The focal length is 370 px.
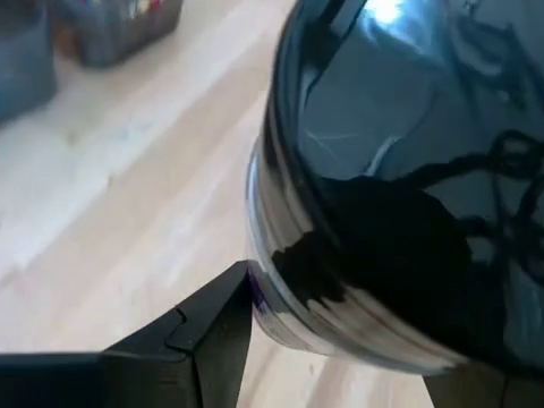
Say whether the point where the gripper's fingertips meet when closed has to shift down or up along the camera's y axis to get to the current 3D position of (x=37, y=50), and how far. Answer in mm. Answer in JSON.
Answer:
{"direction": "up", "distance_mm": 142}

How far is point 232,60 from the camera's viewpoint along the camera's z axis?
0.41m

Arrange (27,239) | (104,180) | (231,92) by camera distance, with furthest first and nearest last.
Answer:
(231,92)
(104,180)
(27,239)

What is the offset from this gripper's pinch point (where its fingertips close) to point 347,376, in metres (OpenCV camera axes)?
(0.050, 0.128, 0.200)

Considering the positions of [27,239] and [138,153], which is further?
[138,153]

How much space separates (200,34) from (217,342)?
41.5 centimetres

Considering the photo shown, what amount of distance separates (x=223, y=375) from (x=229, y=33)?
427mm

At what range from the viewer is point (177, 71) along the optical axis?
388 mm

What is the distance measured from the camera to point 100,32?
12.47 inches

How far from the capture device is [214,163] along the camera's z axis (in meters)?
0.36

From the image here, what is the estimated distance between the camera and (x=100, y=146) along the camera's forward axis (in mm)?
332

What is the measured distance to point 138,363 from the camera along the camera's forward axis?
0.04 m

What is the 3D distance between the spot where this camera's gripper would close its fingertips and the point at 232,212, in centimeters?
23.8

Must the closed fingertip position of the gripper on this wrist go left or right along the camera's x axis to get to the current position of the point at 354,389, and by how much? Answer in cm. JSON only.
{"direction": "right", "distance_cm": 5.5}

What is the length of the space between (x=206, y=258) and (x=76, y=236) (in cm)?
10.3

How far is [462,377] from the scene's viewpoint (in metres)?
0.07

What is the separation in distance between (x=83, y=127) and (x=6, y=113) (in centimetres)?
5.7

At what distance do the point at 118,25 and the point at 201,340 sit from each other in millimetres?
336

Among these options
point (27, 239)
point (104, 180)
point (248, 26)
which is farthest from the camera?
point (248, 26)

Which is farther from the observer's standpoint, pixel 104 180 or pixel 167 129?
pixel 167 129

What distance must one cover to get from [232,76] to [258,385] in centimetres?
30.8

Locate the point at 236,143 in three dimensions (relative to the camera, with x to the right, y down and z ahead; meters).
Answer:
(-0.035, -0.061, 0.372)

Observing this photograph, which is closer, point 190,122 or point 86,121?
point 86,121

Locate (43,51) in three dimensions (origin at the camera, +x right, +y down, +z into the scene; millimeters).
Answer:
(-183, -122, 301)

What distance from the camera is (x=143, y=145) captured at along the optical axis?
0.34m

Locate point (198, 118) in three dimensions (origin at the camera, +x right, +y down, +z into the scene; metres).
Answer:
(-0.072, -0.085, 0.371)

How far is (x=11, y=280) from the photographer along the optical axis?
27.2 centimetres
